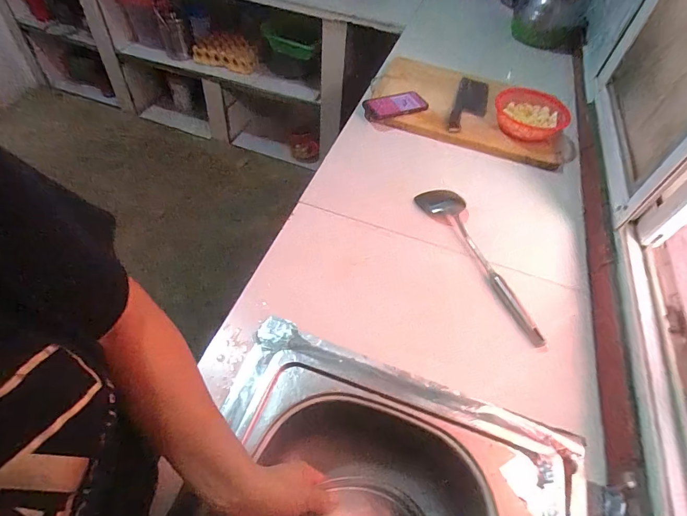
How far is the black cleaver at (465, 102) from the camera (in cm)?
102.6
